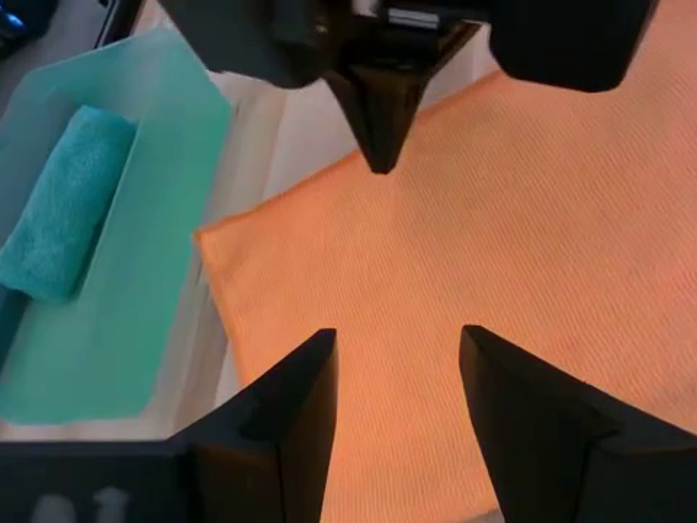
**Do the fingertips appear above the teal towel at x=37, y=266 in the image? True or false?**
False.

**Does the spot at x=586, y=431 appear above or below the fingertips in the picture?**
Below.

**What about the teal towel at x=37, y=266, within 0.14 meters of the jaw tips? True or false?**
False.

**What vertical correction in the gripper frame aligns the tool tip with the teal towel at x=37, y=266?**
Down 0.062 meters.

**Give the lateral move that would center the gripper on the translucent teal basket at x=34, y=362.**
Left 0.251 meters.

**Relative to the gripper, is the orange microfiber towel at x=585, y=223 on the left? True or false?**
False.

